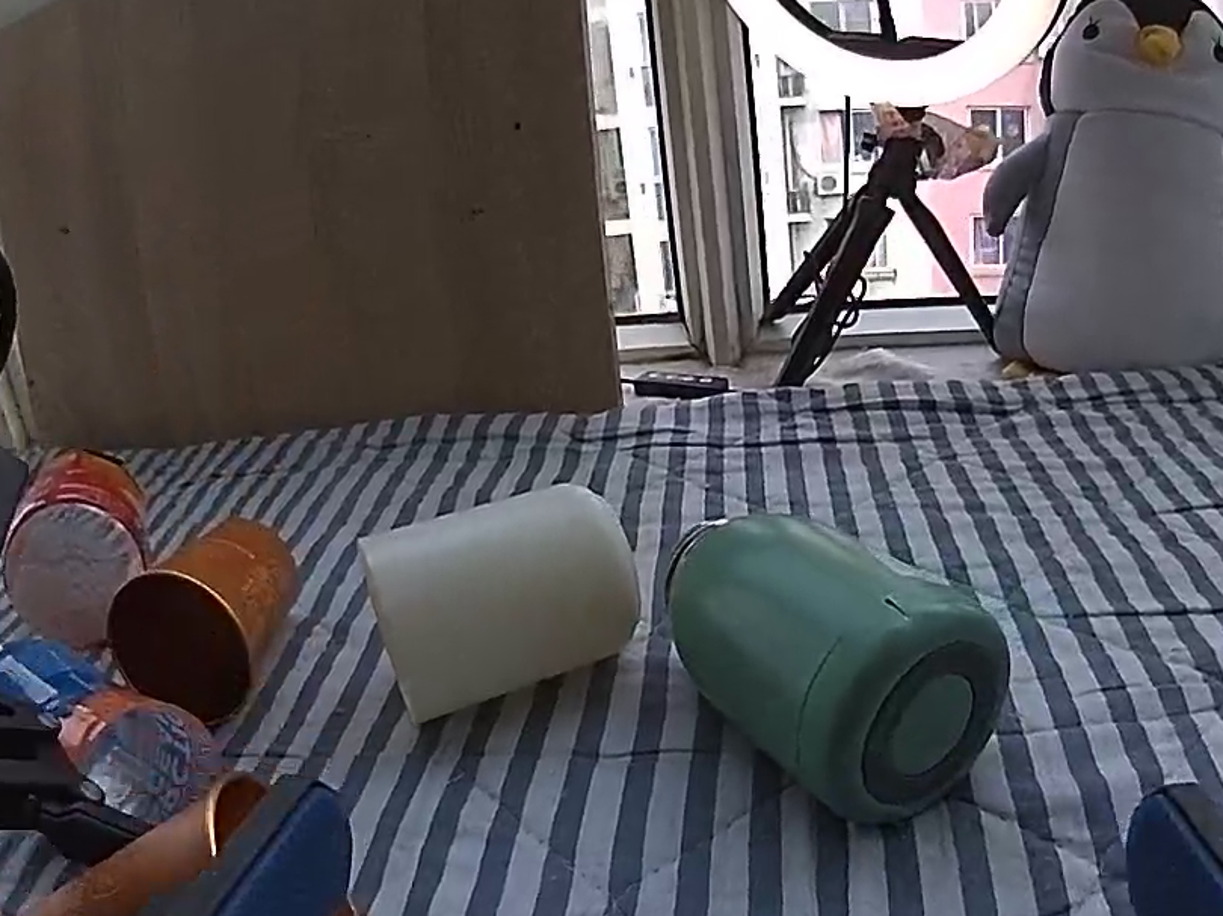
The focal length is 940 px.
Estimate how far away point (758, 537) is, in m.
0.31
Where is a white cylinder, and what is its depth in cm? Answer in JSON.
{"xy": [499, 596], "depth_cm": 32.3}
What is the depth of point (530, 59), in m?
0.56
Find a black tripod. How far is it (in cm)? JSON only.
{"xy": [834, 269], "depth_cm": 58.6}
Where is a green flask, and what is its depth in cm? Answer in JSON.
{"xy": [859, 670], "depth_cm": 25.0}
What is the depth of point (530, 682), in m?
0.34
